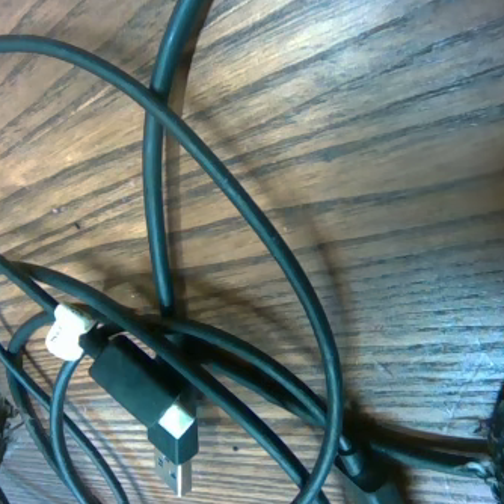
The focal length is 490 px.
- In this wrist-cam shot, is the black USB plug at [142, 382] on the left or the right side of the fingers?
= left
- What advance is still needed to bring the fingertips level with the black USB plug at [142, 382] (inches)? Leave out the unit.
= 0.7
